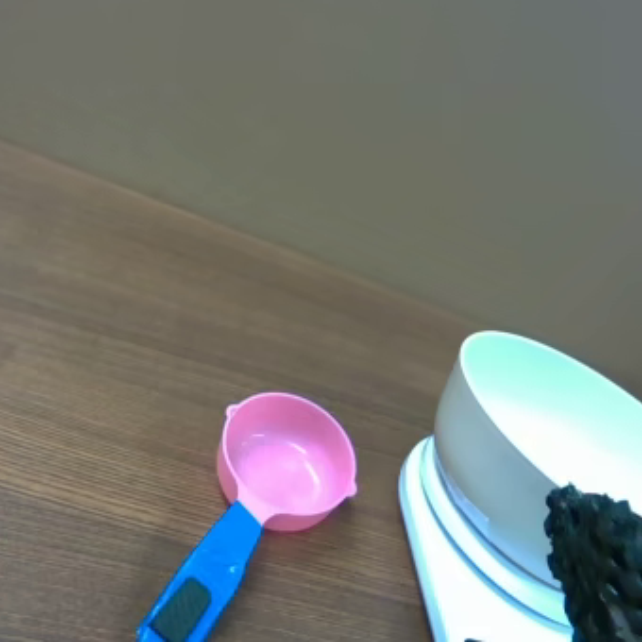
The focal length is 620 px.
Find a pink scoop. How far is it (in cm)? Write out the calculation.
Pixel: (286, 461)
Endpoints: (287, 395), (287, 529)
Size in the image = 529 − 395 = 134 px
Real size ≈ 7.6 cm
Distance = focal length × real size / size in the image = 620 × 7.6 / 134 = 35.2 cm
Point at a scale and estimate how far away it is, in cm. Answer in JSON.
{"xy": [491, 605], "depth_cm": 30.2}
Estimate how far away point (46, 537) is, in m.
0.261
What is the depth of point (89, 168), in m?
0.577
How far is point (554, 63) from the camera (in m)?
0.548
